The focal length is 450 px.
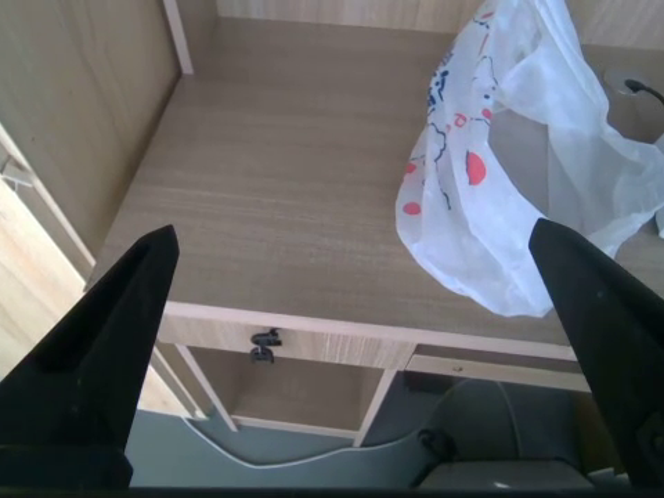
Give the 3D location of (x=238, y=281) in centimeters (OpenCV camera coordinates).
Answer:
(-8.3, 2.9, 40.1)

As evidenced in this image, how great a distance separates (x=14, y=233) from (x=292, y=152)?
0.276 meters

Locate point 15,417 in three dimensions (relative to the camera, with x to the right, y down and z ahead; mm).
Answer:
(-49, 26, 67)

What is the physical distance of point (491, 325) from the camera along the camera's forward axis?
391 mm

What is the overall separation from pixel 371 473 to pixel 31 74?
897 millimetres

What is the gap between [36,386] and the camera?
0.072 m

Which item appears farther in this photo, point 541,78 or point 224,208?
point 541,78

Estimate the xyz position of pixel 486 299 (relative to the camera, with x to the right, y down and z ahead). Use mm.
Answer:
(122, 41, 374)

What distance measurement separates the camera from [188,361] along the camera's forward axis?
0.608 meters

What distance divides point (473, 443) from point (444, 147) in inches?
30.65

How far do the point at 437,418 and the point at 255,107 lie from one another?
776 mm

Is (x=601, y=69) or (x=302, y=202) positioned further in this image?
(x=601, y=69)

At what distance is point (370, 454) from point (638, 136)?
74.4 cm

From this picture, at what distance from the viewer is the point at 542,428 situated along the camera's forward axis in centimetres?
100.3

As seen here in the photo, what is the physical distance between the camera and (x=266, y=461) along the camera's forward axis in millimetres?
937

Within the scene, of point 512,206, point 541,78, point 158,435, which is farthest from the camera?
point 158,435

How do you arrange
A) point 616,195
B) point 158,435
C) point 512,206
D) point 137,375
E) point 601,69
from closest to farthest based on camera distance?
point 137,375 < point 512,206 < point 616,195 < point 601,69 < point 158,435

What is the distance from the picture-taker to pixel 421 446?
3.178 ft

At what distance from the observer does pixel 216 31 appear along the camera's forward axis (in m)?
0.621

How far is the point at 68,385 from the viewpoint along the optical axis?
2.91 inches

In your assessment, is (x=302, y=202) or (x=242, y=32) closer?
(x=302, y=202)

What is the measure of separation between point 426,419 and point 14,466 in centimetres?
102.8

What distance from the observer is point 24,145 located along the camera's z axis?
0.334m
